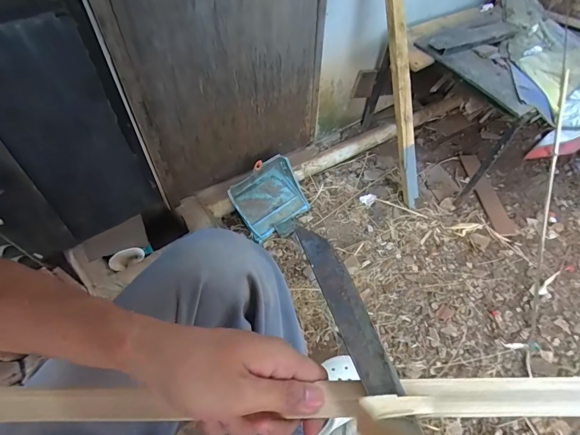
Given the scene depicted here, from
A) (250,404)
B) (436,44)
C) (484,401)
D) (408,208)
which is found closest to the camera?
(250,404)

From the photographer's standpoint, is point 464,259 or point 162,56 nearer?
point 162,56

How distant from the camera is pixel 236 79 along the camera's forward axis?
46.89 inches

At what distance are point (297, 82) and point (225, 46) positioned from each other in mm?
352

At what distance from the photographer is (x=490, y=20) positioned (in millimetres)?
1517

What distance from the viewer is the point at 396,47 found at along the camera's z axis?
1.25 m

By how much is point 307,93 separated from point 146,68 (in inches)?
26.71

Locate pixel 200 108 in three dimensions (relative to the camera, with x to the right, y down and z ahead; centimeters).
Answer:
(-29.5, -35.9, 115.4)

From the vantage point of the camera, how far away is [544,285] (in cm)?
132.8

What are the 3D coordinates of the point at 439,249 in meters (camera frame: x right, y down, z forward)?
(0.611, 0.129, 1.424)

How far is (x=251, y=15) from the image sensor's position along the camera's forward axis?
1.12m

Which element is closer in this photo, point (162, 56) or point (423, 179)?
point (162, 56)

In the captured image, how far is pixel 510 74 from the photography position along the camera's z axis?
51.29 inches

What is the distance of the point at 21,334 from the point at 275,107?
1.23m

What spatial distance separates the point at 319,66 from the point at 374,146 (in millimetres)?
526

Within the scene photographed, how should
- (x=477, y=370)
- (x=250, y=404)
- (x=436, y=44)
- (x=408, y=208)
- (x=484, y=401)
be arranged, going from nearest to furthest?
(x=250, y=404), (x=484, y=401), (x=477, y=370), (x=436, y=44), (x=408, y=208)

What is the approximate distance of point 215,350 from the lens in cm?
21.5

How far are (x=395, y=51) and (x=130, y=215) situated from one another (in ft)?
3.75

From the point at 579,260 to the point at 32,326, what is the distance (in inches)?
70.67

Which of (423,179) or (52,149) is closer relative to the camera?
(52,149)

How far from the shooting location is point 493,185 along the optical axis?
1.66 meters

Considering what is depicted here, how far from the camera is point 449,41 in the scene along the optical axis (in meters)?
1.34

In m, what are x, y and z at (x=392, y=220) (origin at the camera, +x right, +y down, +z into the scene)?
(0.438, 0.015, 1.490)
